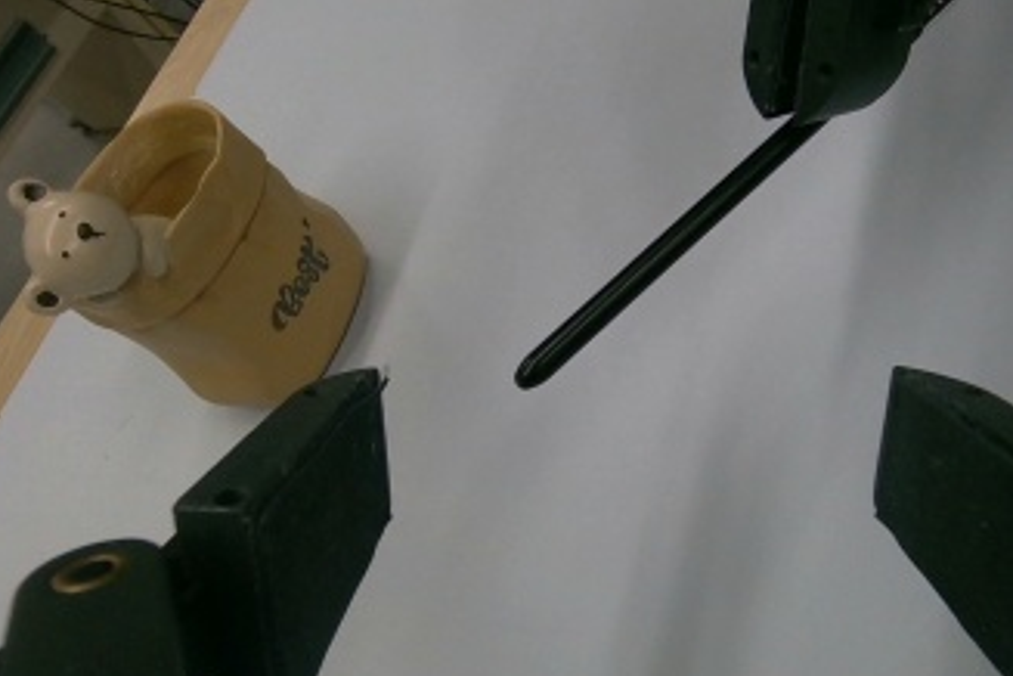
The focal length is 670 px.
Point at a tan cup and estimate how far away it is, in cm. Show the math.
Position in the image: (246, 311)
Edges: (144, 342), (284, 177)
Apparent size = sqrt((284 - 144)^2 + (342 - 177)^2) = 216 px
Real size ≈ 7.0 cm
Depth = focal length * real size / apparent size = 670 * 7.0 / 216 = 21.7 cm
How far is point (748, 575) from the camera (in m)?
0.17
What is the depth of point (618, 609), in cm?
17.9
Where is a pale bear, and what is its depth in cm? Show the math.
Position in the image: (91, 246)
Edges: (88, 193), (88, 299)
Apparent size = 299 - 193 = 106 px
Real size ≈ 2.8 cm
Depth = focal length * real size / apparent size = 670 * 2.8 / 106 = 17.7 cm
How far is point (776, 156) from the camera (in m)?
0.13
